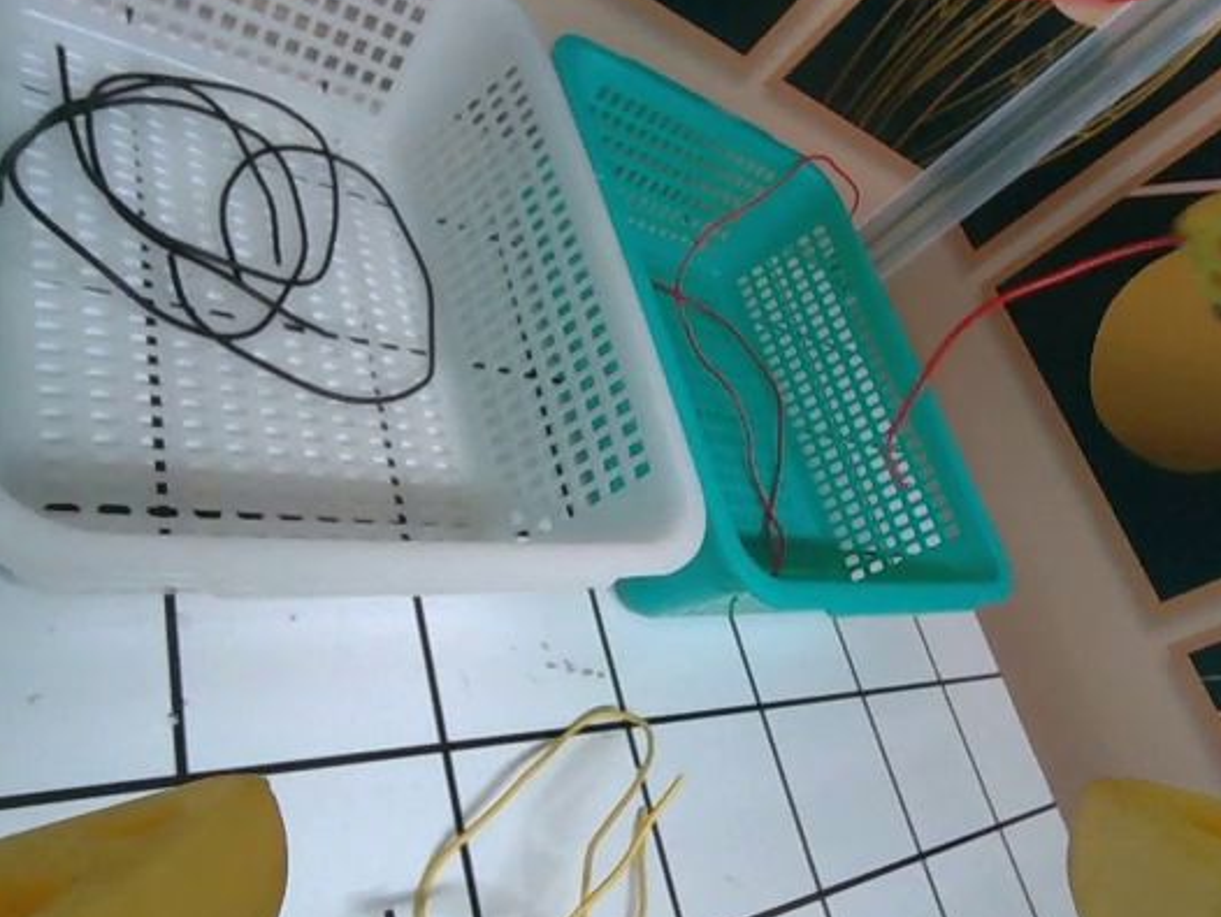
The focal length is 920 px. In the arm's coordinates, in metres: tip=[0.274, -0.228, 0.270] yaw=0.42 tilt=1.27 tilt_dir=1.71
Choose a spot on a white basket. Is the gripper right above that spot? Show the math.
White basket: at (105, 453)
Going straight down, the gripper lands: below the picture
Offset right in the picture ≈ -0.055 m
Offset up in the picture ≈ 0.189 m
Picture right, in the arm's axes = (cos(yaw), sin(yaw)) = (cos(0.42), sin(0.42)) = (0.913, 0.408)
Picture up, in the arm's axes = (-sin(yaw), cos(yaw)) = (-0.408, 0.913)
Move = offset right × picture right + offset up × picture up = -0.055 × (0.913, 0.408) + 0.189 × (-0.408, 0.913) = (-0.127, 0.150) m
Target = tip + move = (0.274, -0.228) + (-0.127, 0.150) = (0.147, -0.078) m
Length of the move = √((-0.127)² + 0.150²) = 0.197 m
Lined up (within 0.02 m)? 0.197 ≥ 0.02, so no
